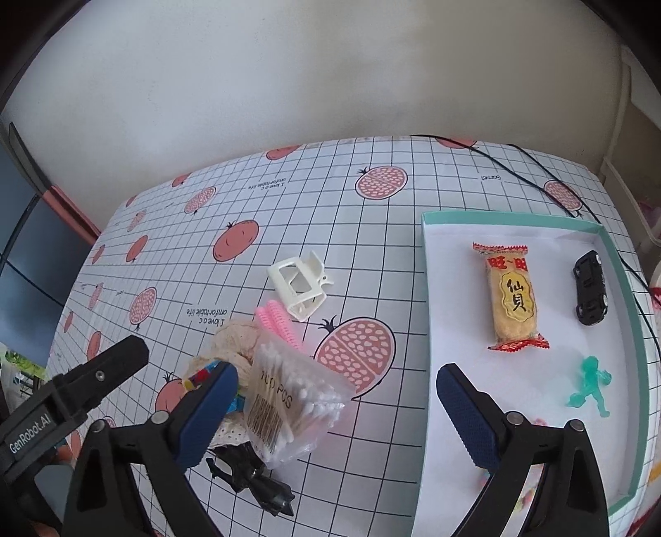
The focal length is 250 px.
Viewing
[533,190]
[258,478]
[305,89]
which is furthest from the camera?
[305,89]

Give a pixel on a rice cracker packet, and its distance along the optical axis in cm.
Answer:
[512, 295], 15.7 cm

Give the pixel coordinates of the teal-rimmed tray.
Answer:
(425, 289)

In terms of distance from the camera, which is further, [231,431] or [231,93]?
[231,93]

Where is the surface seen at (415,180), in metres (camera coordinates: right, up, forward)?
(0.099, 0.137, 0.281)

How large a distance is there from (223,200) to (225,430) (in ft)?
1.121

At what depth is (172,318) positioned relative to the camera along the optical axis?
0.273 metres

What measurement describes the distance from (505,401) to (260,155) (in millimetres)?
502

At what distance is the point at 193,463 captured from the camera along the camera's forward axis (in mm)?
61

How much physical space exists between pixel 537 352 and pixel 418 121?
413 mm

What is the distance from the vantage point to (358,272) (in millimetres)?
237

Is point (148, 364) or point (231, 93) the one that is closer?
point (148, 364)

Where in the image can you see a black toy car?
(590,286)

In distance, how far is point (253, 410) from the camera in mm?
144

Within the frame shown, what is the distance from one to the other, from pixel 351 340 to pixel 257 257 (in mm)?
149

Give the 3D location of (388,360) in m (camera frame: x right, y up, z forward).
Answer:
(0.041, -0.054, 0.192)

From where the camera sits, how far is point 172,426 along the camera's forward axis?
0.061 metres

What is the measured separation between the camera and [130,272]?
0.362m

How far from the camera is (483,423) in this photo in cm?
6.5

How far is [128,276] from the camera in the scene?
359 mm
